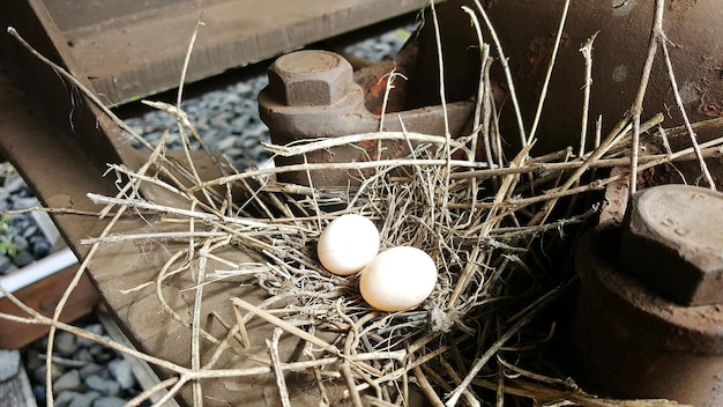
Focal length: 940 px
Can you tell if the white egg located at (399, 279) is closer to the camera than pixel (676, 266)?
No
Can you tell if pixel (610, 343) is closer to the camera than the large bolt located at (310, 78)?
Yes
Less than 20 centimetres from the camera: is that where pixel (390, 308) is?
No
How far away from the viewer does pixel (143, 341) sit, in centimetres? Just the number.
45
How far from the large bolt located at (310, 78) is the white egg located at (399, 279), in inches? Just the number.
5
